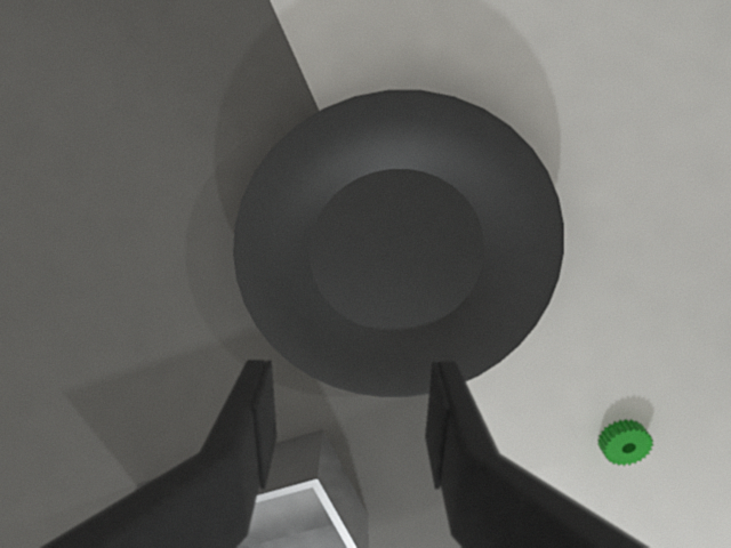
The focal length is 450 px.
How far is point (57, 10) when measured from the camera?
0.584 ft

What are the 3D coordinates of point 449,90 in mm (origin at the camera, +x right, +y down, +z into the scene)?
(35, -77, 191)

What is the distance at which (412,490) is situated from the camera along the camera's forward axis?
11.26 inches

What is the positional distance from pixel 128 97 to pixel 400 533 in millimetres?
298

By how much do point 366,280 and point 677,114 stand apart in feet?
0.51

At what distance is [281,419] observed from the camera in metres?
0.26

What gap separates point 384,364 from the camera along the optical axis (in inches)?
9.18

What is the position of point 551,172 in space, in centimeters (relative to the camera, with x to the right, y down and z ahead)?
(8.4, -4.6, 20.5)

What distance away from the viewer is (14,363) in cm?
24.5

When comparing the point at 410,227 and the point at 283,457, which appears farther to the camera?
the point at 283,457

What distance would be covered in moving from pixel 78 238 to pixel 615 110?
251 mm

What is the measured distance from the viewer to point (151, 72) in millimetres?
187

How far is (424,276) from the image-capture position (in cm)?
22.1

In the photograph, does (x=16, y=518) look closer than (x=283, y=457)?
No

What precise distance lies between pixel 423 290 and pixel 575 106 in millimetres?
105

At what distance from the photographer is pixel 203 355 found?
0.24m

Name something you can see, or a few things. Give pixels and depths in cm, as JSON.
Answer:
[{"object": "gear", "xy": [625, 442], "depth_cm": 26.0}, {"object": "tray", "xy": [304, 507], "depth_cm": 28.7}, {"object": "plate", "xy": [398, 242], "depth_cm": 21.4}]
